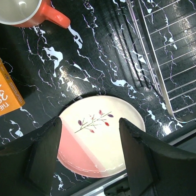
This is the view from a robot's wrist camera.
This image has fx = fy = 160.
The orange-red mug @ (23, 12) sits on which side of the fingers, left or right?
Hmm, left.
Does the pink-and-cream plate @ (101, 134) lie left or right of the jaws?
Hmm, right.
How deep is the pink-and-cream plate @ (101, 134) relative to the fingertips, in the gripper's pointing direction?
Around 89 mm forward.
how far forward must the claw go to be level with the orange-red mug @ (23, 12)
206 mm in the pointing direction.
